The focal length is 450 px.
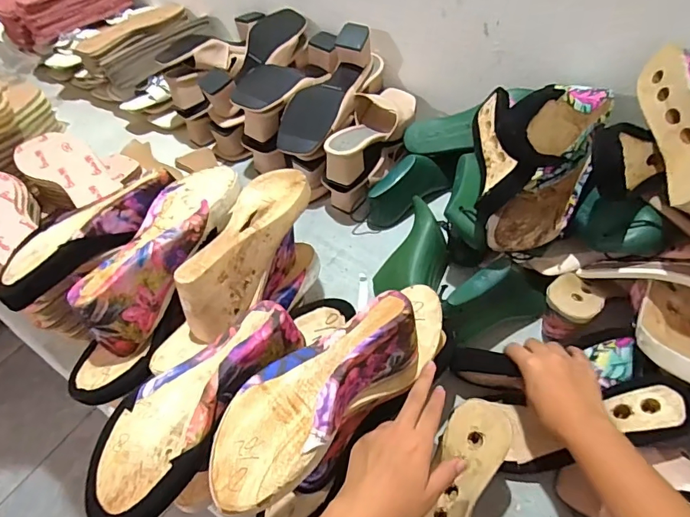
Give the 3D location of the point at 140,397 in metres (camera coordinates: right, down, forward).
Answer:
(-0.168, 0.114, 0.370)

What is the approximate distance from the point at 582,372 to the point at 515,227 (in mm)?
187

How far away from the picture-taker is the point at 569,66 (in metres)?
0.624

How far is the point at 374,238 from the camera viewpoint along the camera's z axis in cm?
75.1

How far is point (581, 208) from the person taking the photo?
0.600 m

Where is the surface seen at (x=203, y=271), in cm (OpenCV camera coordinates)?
(-14.3, 1.3, 45.6)

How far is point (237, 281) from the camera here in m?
0.487

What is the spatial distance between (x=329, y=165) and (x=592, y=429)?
0.487 m

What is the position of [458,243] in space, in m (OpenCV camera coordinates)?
(0.163, -0.022, 0.647)

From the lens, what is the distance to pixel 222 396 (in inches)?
14.98

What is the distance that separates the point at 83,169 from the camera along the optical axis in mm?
623

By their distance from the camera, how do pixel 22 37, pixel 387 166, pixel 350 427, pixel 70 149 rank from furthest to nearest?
pixel 22 37 > pixel 387 166 > pixel 70 149 > pixel 350 427

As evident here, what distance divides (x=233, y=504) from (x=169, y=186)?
0.359 m

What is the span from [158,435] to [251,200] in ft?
0.874

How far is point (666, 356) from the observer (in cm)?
46.6

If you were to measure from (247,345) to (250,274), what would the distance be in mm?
116

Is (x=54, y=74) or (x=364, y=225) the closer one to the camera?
(x=364, y=225)

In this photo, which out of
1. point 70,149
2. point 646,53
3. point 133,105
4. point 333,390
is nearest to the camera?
point 333,390

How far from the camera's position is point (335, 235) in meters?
0.759

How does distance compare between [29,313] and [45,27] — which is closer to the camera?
[29,313]

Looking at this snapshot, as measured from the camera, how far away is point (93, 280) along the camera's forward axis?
45.9cm

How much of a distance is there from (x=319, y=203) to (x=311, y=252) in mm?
192

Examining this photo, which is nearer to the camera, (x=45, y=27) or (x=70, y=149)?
(x=70, y=149)
